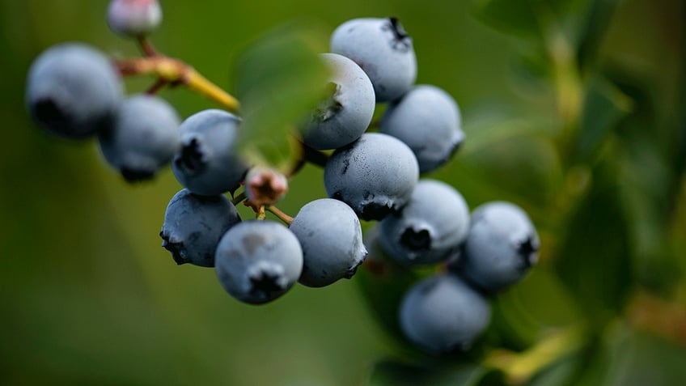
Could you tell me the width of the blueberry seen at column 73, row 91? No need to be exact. From the image, the width of the blueberry seen at column 73, row 91 is estimated at 14mm.
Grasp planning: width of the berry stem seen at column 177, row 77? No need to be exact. To fit around the berry stem seen at column 177, row 77, the fingers should spread 3mm.
